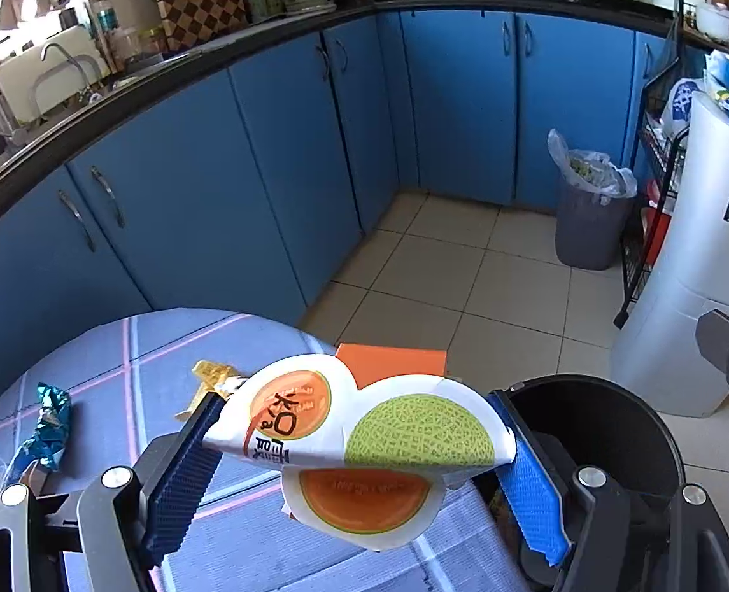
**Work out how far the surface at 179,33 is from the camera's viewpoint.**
The depth is 0.861 m.

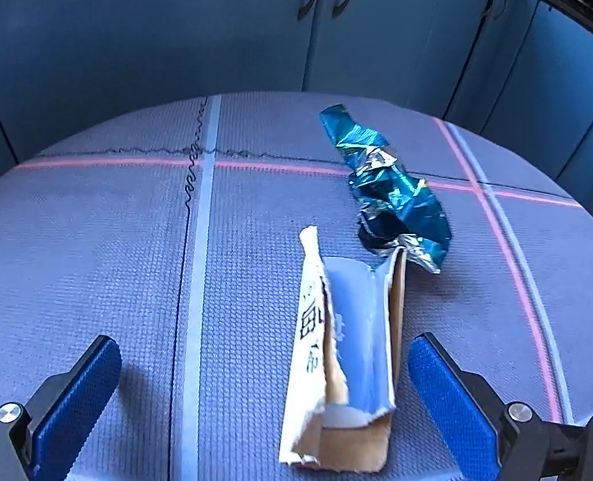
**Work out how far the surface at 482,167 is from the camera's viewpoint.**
The depth is 0.217 m.

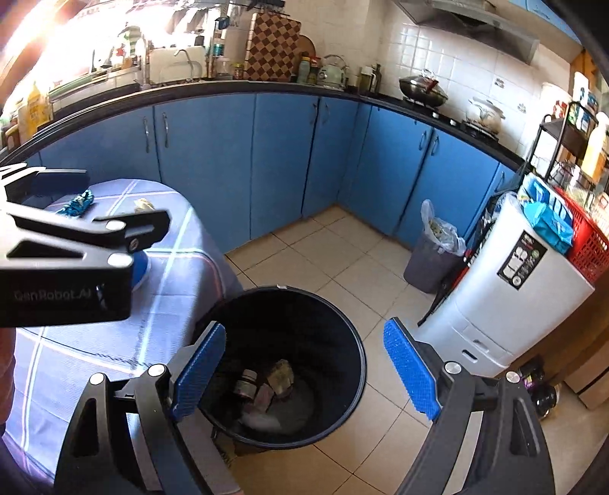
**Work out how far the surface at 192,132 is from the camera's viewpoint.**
The depth is 0.606 m.

